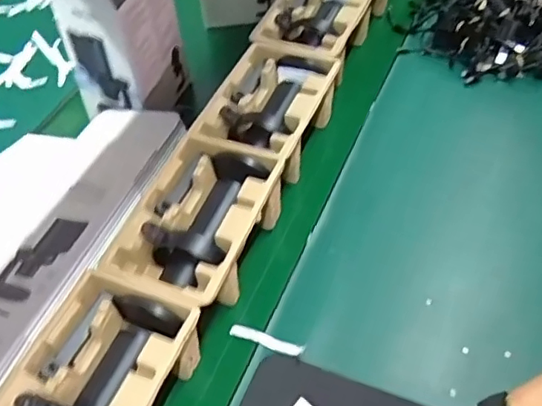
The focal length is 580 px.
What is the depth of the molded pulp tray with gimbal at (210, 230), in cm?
73.1
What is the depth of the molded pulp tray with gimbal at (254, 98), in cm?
85.7
